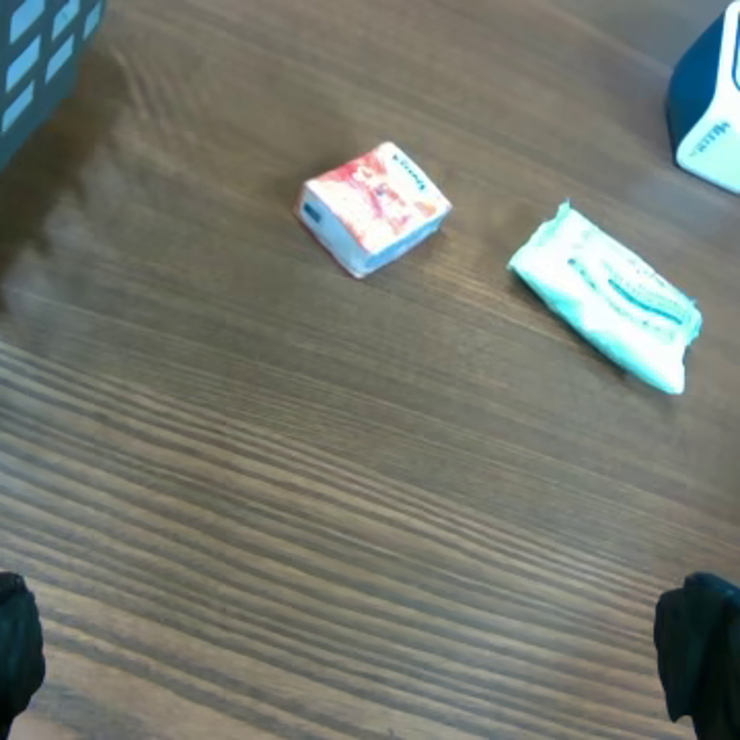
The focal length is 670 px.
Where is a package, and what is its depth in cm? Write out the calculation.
Pixel: (373, 206)
Opposite edges: (339, 169), (407, 250)
Size in pixels = sqrt((407 - 339)**2 + (250 - 169)**2) = 106 px
Physical size ~ 5.5 cm
Depth = focal length * physical size / size in pixels = 670 * 5.5 / 106 = 34.8 cm
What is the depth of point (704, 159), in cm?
53.4
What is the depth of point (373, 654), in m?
0.270
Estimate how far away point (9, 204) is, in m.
0.304
